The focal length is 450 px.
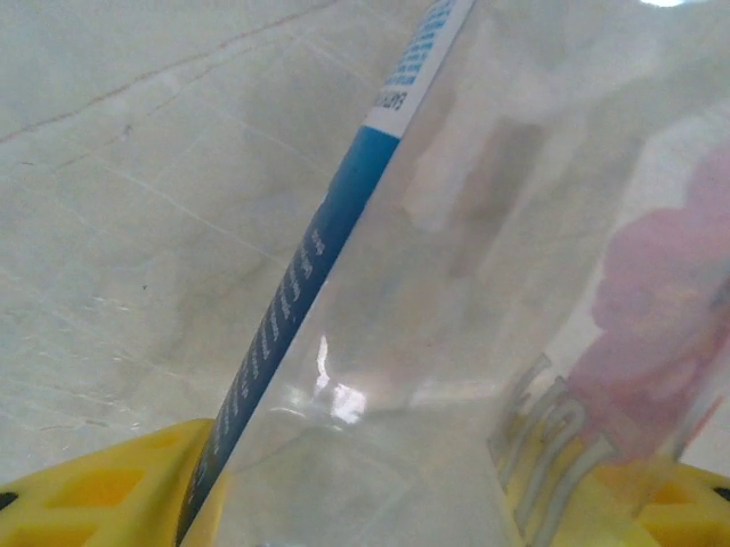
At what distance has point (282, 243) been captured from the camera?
0.337 ft

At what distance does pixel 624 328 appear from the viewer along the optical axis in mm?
115

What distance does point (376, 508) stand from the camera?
0.125 metres

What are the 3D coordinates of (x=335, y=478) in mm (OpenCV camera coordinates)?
(-6, 55, 121)

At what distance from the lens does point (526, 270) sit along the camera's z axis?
109mm

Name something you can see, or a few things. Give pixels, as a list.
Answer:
- clear bottle (456,285)

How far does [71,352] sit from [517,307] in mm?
109

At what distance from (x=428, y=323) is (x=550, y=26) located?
0.071 metres

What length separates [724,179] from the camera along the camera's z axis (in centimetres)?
10.6

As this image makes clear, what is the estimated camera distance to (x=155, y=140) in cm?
9.4

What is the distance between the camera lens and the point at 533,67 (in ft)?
0.315

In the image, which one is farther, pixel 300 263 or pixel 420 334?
pixel 420 334

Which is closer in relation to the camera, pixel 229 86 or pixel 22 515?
pixel 22 515

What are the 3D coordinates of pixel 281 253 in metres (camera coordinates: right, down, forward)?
(-0.018, -0.005, 0.103)

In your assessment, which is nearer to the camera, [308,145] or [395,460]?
[308,145]

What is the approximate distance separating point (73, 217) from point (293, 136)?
0.167 feet

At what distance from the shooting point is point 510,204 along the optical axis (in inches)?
4.10

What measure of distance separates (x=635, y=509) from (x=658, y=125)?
0.277 feet
